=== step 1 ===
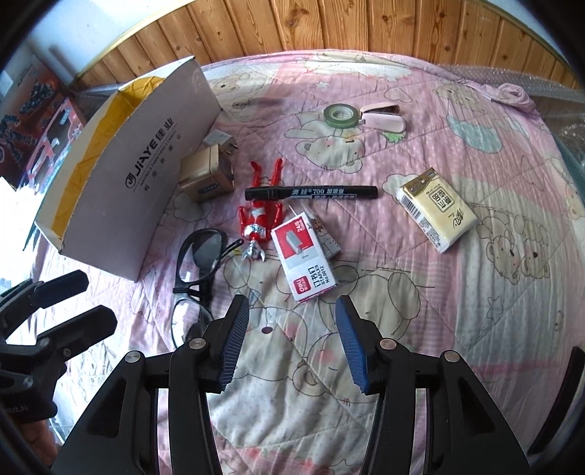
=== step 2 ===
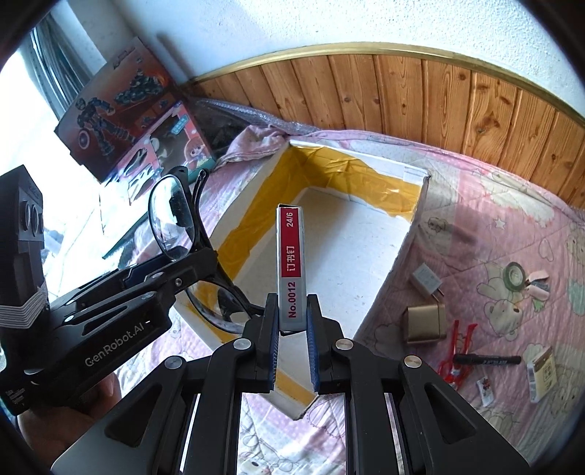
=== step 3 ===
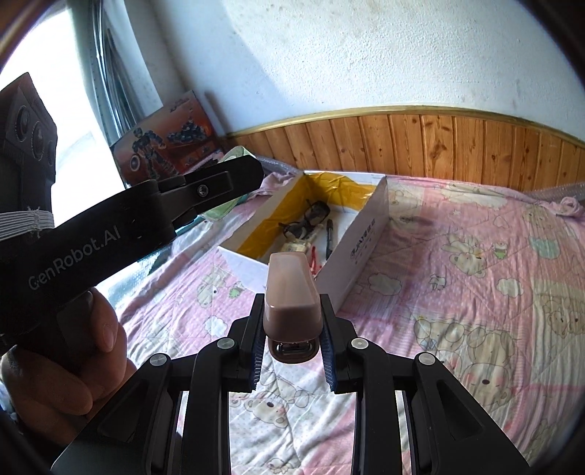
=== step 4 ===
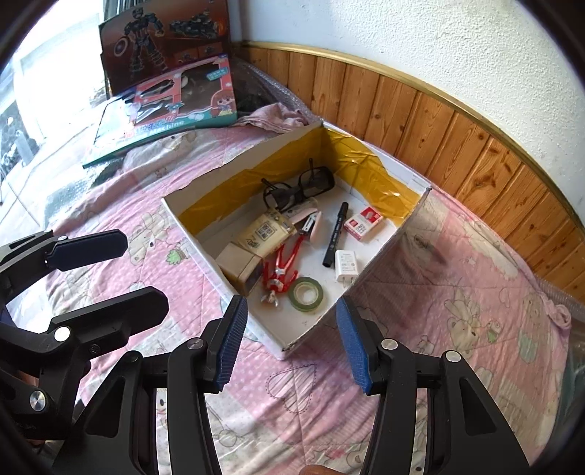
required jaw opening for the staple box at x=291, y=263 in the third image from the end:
1.4 cm
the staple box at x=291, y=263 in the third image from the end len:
6.9 cm
